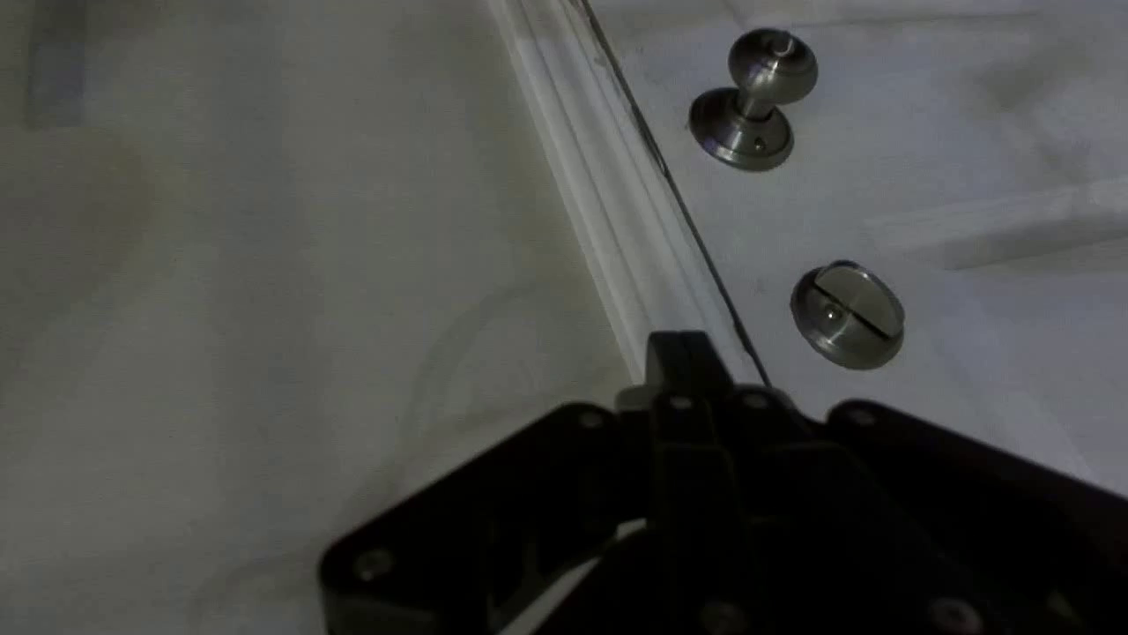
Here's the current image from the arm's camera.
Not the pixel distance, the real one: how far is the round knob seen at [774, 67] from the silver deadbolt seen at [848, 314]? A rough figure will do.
Around 142 mm
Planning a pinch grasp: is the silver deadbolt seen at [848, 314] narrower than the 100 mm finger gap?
Yes
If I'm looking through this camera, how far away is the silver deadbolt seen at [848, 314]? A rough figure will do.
Around 347 mm
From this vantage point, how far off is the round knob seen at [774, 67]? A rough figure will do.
Around 357 mm
